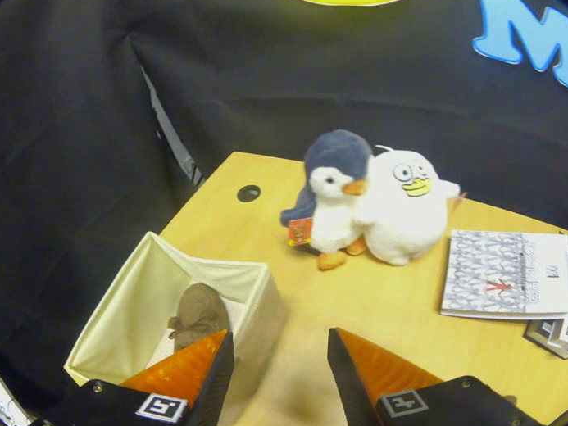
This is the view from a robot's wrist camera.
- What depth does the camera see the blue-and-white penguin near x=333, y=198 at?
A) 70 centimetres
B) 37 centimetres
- B
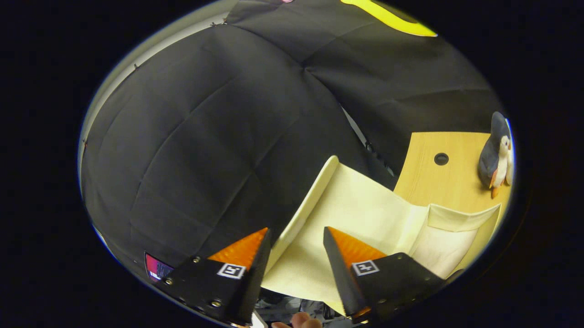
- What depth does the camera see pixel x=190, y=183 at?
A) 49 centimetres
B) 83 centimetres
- A
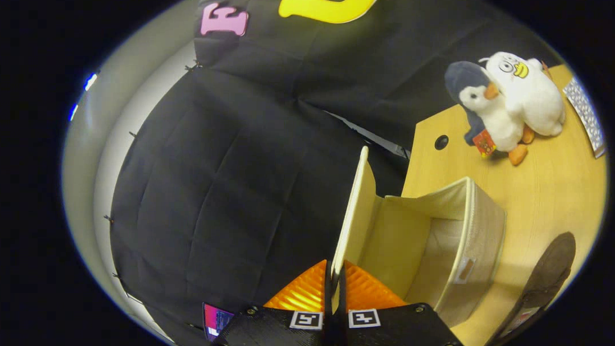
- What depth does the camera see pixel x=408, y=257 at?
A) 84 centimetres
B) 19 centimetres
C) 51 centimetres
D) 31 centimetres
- D
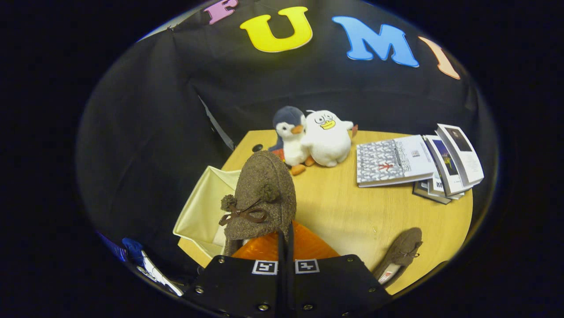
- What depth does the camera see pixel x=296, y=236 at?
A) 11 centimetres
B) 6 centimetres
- A
